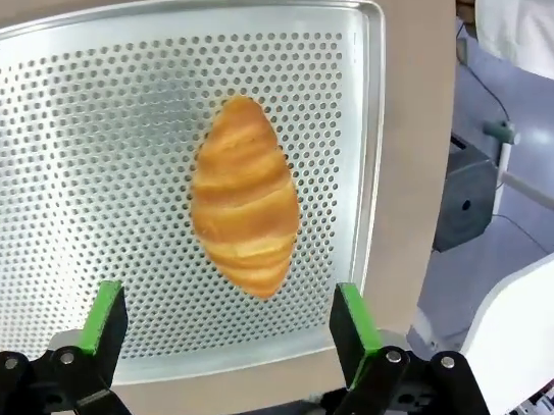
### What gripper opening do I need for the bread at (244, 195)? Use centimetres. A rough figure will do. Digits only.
7

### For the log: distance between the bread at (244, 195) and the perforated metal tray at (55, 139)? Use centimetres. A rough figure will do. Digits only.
13

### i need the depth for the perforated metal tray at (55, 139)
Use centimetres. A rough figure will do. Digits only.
22

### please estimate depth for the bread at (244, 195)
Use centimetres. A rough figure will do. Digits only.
22

